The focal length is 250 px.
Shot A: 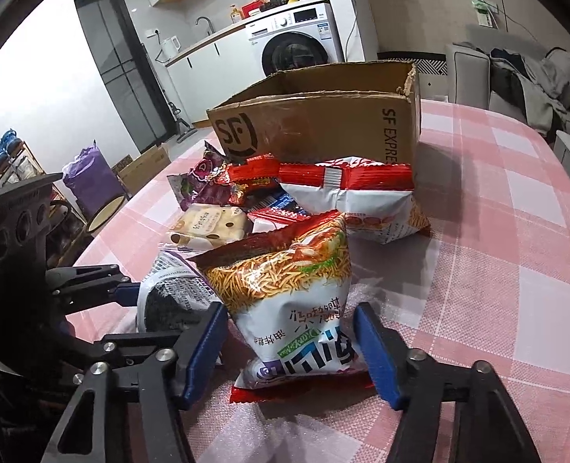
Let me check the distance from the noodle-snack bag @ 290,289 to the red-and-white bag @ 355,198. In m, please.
0.071 m

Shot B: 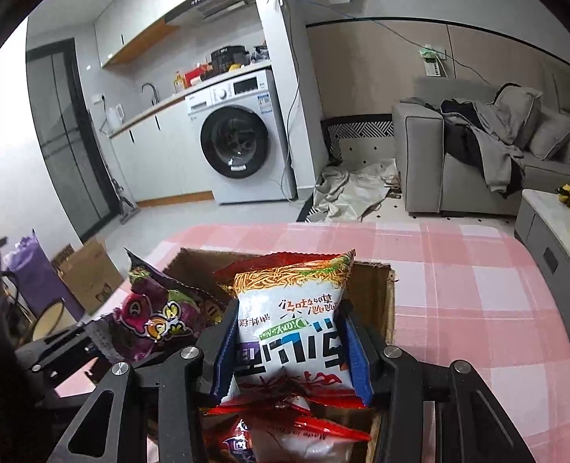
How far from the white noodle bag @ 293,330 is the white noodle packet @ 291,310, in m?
0.009 m

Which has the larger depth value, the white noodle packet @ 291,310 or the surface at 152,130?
The surface at 152,130

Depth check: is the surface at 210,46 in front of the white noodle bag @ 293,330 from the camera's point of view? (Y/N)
N

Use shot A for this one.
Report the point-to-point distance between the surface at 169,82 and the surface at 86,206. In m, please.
2.442 m

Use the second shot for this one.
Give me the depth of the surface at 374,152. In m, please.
2.071 m

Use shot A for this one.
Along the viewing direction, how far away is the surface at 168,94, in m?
2.687 m

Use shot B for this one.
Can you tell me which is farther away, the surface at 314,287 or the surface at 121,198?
The surface at 121,198

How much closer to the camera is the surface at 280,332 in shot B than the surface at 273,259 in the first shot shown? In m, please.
0.024 m

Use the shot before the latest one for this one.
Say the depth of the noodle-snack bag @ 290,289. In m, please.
0.106 m

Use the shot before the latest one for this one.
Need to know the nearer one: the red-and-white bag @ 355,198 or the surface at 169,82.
The red-and-white bag @ 355,198

